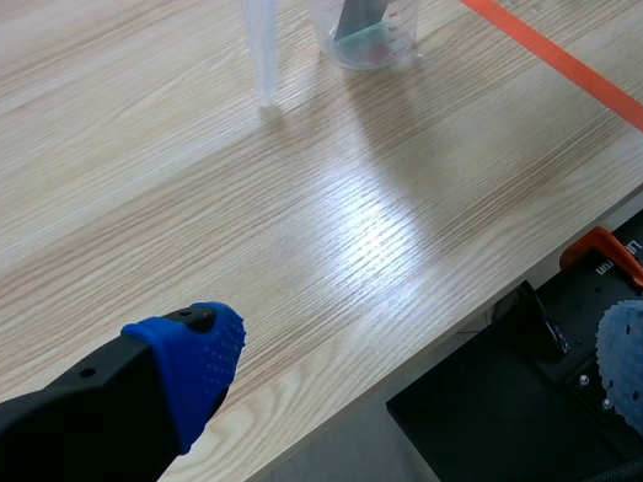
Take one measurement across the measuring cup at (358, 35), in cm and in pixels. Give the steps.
Physical size ≈ 7.1 cm
Edge pixels: (317, 35), (414, 35)
Apparent size = 414 − 317 = 97 px
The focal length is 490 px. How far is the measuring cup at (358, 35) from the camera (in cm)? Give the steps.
Depth = focal length × physical size ÷ apparent size = 490 × 7.1 ÷ 97 = 35.9 cm
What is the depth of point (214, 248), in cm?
30.3
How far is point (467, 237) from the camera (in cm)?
29.8
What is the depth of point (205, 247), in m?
0.304
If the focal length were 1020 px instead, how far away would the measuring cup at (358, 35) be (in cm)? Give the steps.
Depth = focal length × physical size ÷ apparent size = 1020 × 7.1 ÷ 97 = 74.7 cm
